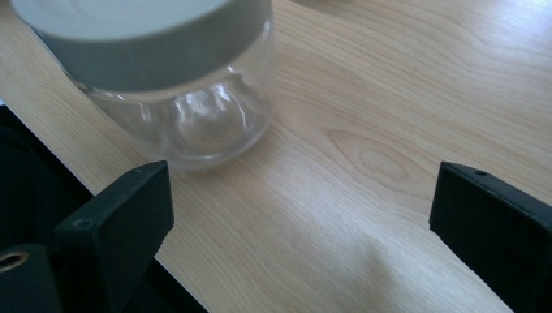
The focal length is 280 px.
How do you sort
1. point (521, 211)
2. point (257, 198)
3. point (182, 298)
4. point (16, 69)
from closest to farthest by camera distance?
point (521, 211)
point (182, 298)
point (257, 198)
point (16, 69)

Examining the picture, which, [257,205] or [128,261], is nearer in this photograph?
[128,261]

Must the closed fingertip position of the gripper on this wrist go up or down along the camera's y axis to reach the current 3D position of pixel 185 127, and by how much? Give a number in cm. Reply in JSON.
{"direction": "up", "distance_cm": 2.3}

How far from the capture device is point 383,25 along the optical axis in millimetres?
198

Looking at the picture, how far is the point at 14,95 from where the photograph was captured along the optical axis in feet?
0.60

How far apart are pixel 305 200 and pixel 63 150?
140 millimetres

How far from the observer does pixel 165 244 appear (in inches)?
5.21

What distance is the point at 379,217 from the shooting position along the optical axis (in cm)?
13.3

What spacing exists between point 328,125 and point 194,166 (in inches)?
3.03

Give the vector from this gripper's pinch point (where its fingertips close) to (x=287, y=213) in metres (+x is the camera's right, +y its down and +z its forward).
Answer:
(-0.003, 0.021, 0.024)

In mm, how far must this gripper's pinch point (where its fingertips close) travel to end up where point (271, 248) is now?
40

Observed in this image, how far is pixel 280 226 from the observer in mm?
134

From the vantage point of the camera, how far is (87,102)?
17.7cm

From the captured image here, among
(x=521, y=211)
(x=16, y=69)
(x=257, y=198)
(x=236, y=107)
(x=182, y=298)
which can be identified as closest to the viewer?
(x=521, y=211)

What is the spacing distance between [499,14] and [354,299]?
8.54 inches

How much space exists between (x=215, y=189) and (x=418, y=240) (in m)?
0.10

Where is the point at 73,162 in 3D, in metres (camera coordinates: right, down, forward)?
(-0.112, 0.003, 0.156)

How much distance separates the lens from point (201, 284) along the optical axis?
4.84 inches

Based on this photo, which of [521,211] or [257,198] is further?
[257,198]

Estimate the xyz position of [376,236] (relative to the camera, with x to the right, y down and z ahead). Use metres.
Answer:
(0.046, 0.037, 0.129)

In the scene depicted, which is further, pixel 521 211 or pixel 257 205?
pixel 257 205

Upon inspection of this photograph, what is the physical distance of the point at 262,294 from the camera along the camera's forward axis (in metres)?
0.12

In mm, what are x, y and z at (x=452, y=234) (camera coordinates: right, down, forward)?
(52, 23, 83)

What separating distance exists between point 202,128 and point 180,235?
0.198ft

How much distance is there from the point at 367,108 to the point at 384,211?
61 millimetres

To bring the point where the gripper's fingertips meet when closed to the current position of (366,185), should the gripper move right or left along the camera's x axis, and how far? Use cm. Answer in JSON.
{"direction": "right", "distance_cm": 3.7}

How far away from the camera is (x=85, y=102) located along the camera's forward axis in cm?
17.7
